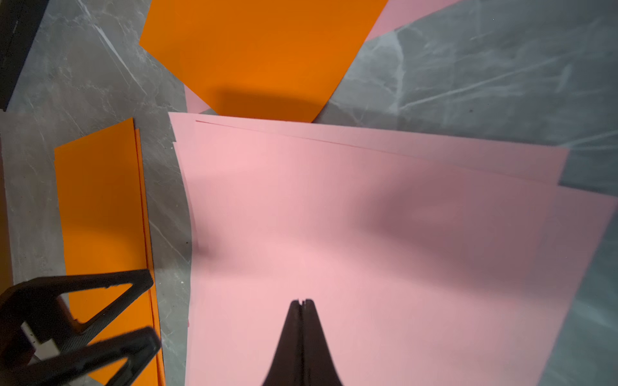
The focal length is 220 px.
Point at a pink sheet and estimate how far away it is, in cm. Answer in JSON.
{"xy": [372, 286], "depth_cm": 13.5}
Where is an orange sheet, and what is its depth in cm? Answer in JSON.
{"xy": [262, 58], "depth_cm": 16.2}
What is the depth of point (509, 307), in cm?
10.7
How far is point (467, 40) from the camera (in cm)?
11.0
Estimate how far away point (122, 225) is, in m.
0.254
